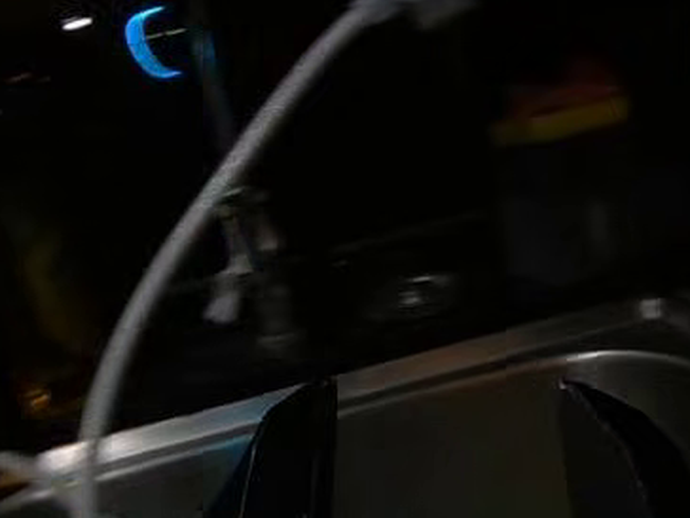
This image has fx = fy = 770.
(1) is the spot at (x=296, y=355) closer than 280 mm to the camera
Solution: no
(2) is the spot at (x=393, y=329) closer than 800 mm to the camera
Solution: yes
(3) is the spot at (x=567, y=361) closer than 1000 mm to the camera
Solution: yes
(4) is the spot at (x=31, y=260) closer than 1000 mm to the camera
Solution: yes
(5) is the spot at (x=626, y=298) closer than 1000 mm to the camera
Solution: yes
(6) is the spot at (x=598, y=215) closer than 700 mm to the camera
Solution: yes
